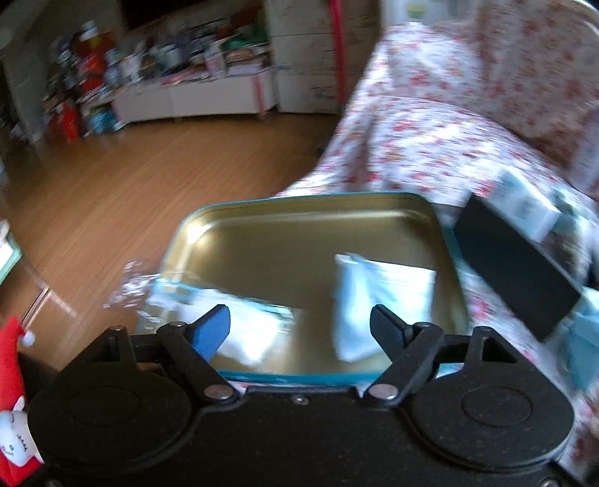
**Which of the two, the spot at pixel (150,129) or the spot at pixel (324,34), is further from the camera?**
The spot at pixel (150,129)

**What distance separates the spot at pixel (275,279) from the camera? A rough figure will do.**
292 mm

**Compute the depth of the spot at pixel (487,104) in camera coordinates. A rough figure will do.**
584 mm

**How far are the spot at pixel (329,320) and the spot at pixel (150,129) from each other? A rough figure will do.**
2107 mm

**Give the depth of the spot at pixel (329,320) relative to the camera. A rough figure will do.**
253 mm

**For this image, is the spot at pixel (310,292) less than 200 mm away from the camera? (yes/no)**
No

